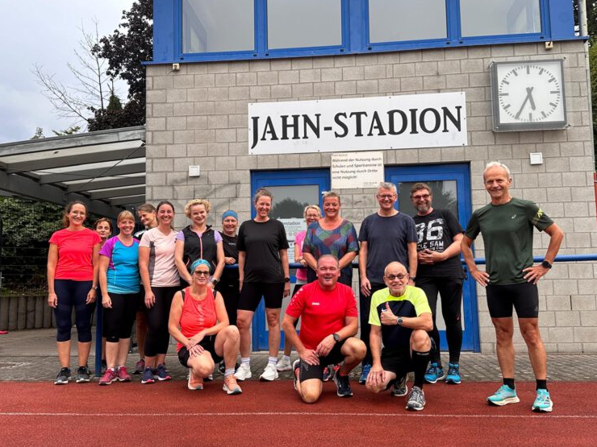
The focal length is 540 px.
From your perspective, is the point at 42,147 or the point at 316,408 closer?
the point at 316,408

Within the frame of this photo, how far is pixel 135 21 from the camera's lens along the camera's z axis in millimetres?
21904

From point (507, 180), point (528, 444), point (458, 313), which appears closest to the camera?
point (528, 444)

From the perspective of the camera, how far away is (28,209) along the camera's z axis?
17.9m

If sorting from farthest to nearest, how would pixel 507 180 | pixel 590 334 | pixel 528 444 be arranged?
pixel 590 334 > pixel 507 180 > pixel 528 444

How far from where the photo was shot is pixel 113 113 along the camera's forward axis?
21034 mm

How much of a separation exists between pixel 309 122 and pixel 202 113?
1590 millimetres

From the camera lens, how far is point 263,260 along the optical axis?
5.50 metres

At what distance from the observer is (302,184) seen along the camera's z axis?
787 centimetres

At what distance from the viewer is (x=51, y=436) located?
3705mm

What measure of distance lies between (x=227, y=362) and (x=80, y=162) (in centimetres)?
607

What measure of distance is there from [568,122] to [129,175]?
817 centimetres

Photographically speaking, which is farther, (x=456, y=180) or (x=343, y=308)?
(x=456, y=180)

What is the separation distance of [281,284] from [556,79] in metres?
4.90

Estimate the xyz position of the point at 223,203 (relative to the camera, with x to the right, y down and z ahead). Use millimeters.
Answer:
(-1089, -291, 7866)

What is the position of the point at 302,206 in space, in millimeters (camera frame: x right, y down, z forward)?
(64, -245, 7867)

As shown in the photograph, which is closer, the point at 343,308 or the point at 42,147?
the point at 343,308

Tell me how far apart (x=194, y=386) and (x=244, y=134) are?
4.04m

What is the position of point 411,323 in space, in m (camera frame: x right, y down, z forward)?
(0.91, 0.80, 4.38)

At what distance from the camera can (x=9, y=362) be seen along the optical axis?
719 centimetres

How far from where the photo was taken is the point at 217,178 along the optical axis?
791 cm

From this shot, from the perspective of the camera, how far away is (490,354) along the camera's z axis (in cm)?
724

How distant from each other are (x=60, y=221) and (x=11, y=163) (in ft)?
31.2
